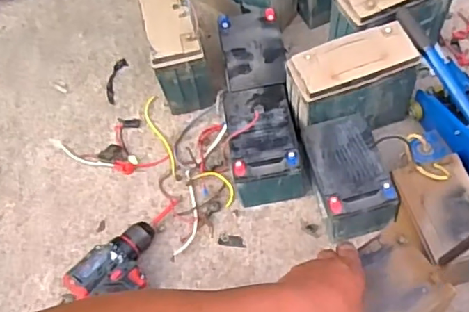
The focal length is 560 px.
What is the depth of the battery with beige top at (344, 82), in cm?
83.6
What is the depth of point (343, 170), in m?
0.764
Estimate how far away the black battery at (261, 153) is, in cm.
84.9
